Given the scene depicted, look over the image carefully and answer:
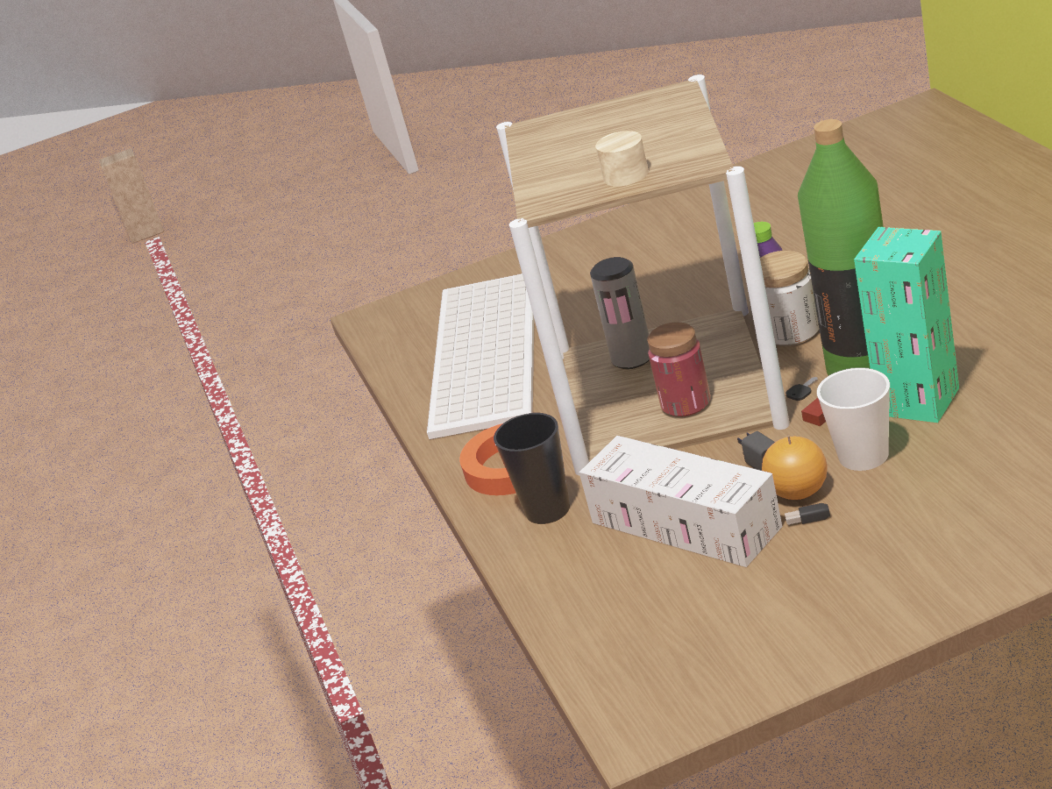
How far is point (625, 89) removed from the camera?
5246mm

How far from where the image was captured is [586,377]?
2103 mm

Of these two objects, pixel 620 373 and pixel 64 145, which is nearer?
pixel 620 373

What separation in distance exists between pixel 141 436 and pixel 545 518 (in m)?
2.458

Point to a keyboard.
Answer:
(482,358)

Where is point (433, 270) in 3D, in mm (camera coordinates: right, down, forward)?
(-246, -330, 4521)

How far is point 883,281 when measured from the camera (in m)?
1.799

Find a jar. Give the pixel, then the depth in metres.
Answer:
(789, 297), 2.028 metres

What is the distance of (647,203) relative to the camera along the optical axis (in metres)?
2.482

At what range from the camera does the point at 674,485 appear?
1.764 m

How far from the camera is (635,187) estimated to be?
1789mm

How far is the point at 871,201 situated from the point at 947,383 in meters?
0.219

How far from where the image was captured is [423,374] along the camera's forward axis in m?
2.218

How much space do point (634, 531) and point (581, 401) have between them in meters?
0.277

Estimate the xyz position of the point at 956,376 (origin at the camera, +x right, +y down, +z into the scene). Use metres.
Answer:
(0.481, -0.020, 1.900)

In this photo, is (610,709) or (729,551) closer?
(610,709)

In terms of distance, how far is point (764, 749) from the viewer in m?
2.793

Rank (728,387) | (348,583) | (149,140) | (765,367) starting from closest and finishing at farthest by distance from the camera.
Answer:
(765,367) < (728,387) < (348,583) < (149,140)

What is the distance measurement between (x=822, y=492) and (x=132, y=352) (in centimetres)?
304.2
